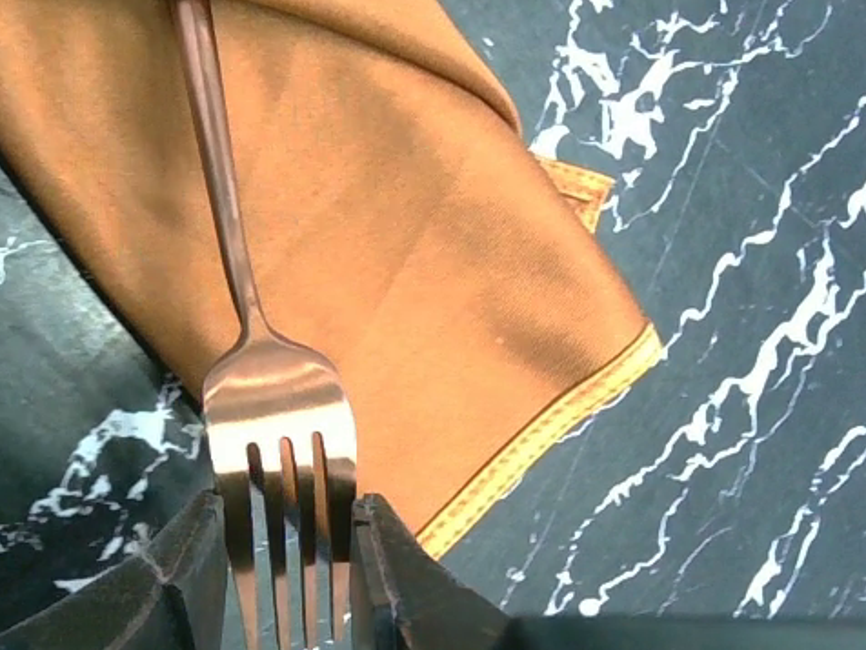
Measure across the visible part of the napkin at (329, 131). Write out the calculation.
Real size ≈ 9.3 cm
Edges: (109, 298), (460, 34)
Size in the image = √((460 - 109)² + (298 - 34)²) = 439 px
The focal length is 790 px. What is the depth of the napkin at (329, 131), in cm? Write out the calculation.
Distance = focal length × real size / size in the image = 790 × 9.3 / 439 = 16.7 cm
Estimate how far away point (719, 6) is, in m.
0.244
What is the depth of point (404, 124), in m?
0.169
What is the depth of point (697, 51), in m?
0.241
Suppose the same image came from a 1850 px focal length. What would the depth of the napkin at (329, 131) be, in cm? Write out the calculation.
Distance = focal length × real size / size in the image = 1850 × 9.3 / 439 = 39.2 cm
